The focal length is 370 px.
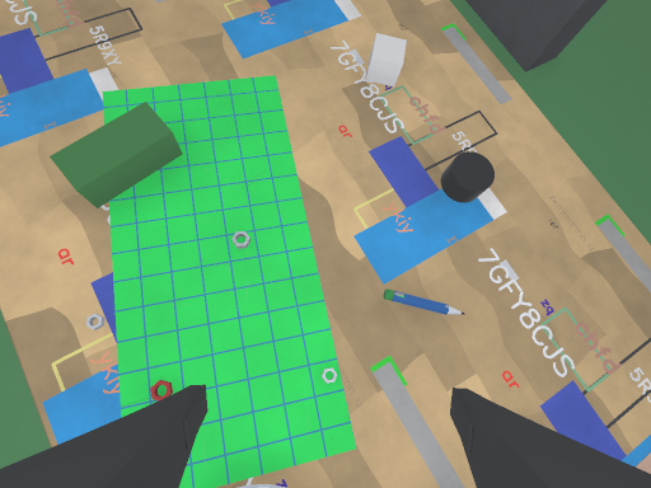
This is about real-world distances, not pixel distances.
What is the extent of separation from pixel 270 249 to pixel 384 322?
0.463 ft

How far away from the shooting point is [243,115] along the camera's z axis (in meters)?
0.440

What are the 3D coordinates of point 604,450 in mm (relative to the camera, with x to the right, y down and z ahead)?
(277, 205, 369)

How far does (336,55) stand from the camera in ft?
1.585

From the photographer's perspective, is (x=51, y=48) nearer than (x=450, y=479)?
No

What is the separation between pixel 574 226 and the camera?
44.4cm

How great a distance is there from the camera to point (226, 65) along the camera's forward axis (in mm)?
459

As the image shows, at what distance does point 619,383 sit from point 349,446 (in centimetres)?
29.5

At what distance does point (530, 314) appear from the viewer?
40.4 centimetres

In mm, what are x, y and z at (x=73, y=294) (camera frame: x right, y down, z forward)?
(-243, 48, 358)

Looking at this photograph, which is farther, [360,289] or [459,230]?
[459,230]

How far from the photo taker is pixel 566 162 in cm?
47.2

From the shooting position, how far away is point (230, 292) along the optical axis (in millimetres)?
375

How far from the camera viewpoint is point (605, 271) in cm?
43.0

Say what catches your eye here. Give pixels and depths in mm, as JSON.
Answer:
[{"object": "cap", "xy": [467, 177], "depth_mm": 411}, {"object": "nut", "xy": [240, 234], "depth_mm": 388}, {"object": "marker", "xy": [420, 303], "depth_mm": 383}, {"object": "block", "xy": [117, 155], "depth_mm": 361}]

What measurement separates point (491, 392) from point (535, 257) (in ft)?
0.529

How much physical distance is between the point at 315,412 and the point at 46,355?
25.3 cm
